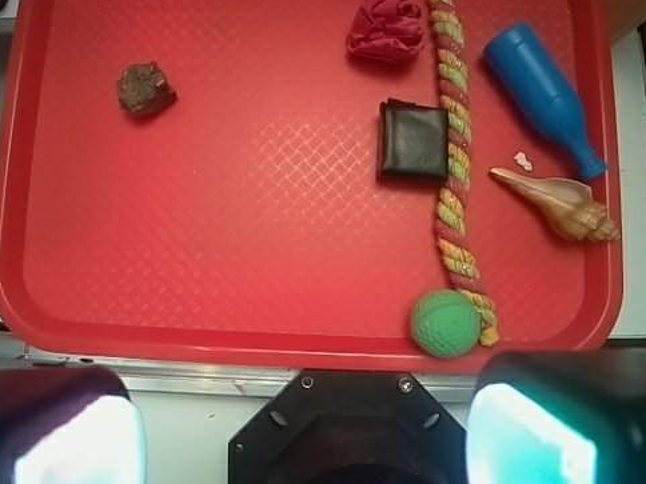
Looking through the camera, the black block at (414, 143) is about 28.0 centimetres away.
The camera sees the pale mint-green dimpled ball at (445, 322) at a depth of 26.9 centimetres.
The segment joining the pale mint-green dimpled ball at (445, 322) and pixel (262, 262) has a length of 12.1 centimetres.
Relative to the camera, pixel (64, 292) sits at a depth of 28.2 centimetres.
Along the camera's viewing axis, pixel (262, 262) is 29.2 centimetres out.
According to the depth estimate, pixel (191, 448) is 28.2 centimetres from the camera.
